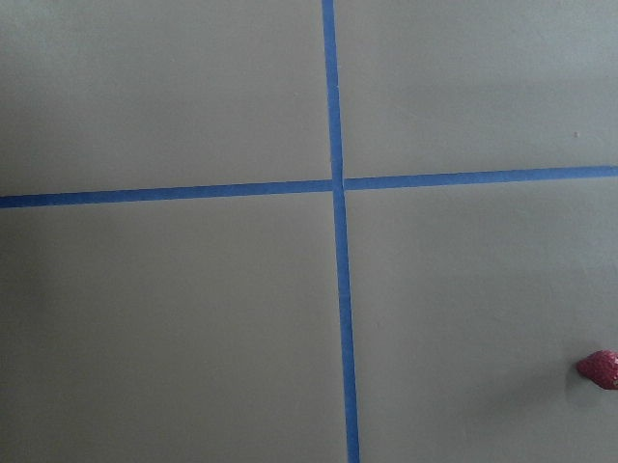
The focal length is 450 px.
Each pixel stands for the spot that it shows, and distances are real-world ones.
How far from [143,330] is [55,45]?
0.251 meters

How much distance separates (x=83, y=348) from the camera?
369mm

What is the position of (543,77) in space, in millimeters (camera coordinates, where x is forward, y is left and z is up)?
(384, -200, 134)

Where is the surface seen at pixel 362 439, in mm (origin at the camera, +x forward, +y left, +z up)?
(371, -44, -170)

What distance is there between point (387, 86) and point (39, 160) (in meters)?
0.299

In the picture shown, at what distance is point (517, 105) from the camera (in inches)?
15.06

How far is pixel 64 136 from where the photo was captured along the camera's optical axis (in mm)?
375

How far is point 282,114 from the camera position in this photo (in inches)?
14.91

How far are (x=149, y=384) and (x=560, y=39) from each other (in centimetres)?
45.5

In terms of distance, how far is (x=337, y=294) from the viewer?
37.5 centimetres

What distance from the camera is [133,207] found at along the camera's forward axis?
374 mm

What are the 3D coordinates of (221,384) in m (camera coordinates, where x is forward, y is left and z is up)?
(0.370, 0.072, -0.124)

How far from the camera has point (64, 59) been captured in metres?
0.377

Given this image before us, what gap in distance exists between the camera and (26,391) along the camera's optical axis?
14.46 inches

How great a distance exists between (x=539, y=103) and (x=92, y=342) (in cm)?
42.6

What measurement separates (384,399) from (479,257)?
143mm

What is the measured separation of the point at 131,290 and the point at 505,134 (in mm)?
340

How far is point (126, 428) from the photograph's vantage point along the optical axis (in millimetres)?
367
